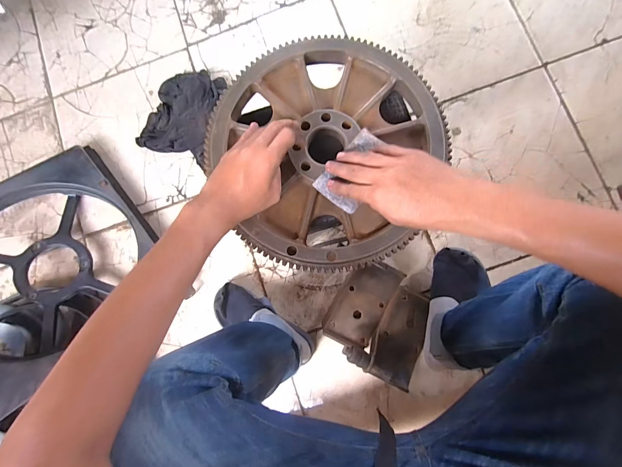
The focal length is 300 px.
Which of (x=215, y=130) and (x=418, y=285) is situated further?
(x=418, y=285)

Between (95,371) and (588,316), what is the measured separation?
43.6 centimetres

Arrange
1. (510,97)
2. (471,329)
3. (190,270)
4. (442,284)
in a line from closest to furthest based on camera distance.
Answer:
1. (190,270)
2. (471,329)
3. (442,284)
4. (510,97)

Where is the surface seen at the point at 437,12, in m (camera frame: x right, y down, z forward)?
(0.314, -0.546, 0.752)

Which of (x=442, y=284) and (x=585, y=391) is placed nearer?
(x=585, y=391)

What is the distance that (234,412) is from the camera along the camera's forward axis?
30.0 cm

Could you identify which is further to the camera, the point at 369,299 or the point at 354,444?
the point at 369,299

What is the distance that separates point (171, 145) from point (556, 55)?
3.127ft

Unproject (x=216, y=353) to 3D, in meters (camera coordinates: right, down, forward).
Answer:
(-0.119, 0.150, 0.380)

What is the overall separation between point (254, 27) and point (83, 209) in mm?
650

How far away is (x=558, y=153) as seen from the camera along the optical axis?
0.691 m

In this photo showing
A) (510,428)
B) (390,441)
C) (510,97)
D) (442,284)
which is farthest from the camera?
(510,97)

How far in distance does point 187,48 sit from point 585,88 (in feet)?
3.245

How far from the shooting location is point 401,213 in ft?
1.021

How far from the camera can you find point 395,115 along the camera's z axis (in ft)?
1.455

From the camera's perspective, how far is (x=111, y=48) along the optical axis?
2.755 feet

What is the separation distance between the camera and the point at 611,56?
0.706 metres

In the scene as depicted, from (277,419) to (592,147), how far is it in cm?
86.4

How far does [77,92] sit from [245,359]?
2.922 feet

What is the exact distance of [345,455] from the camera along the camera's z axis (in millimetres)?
355

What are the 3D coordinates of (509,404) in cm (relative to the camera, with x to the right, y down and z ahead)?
(22.5, 19.4, 34.4)

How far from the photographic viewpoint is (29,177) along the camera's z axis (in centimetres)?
71.8

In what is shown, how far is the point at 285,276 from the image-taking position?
2.356ft
